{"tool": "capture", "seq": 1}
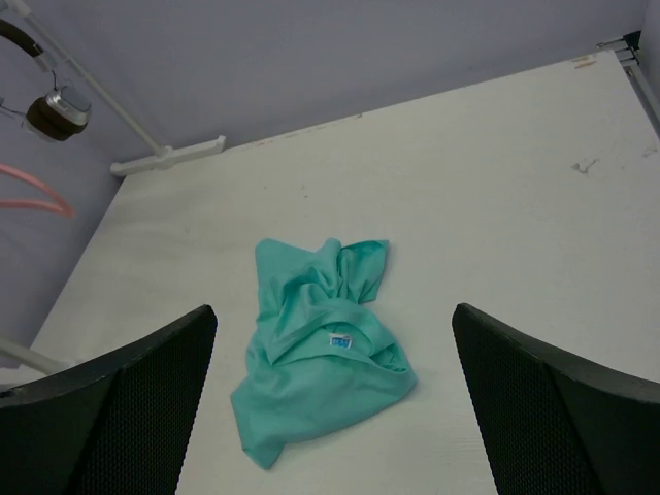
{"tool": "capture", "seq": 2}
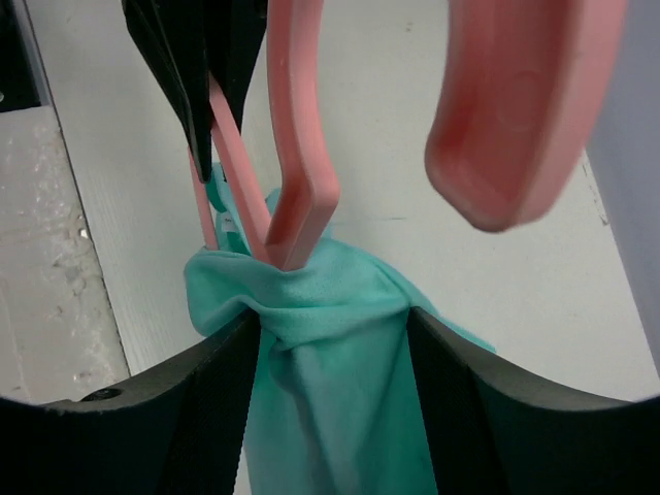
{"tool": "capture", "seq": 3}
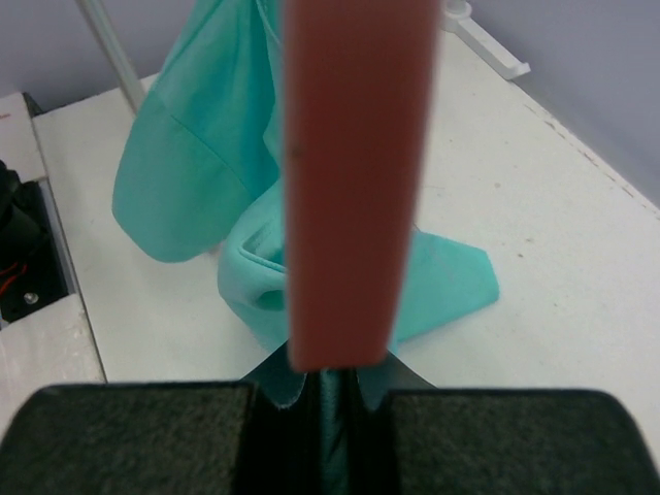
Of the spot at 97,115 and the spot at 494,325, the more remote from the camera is the spot at 97,115.
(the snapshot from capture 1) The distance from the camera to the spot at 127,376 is 8.7 cm.
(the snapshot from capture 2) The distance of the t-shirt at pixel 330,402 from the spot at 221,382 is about 4.7 cm.
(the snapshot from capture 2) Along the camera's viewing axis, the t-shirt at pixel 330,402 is 13.1 cm out.
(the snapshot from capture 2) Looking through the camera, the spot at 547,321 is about 58.3 cm away.
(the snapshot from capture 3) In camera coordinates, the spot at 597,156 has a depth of 58.3 cm.
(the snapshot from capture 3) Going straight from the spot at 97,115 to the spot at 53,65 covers 10.7 cm.
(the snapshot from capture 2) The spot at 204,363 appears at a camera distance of 9.1 cm.
